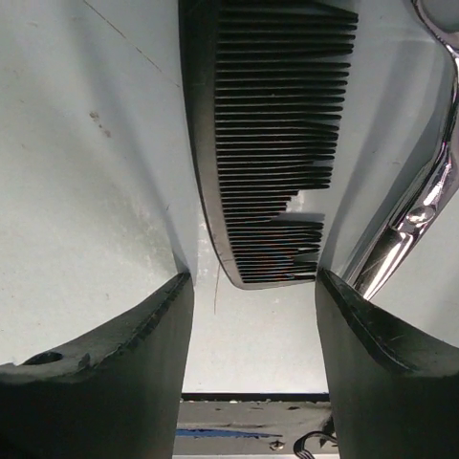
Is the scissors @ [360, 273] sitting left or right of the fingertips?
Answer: right
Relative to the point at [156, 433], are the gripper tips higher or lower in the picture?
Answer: higher
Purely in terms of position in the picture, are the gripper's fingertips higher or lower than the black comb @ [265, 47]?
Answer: lower
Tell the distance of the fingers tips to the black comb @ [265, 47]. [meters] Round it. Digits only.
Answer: 0.09
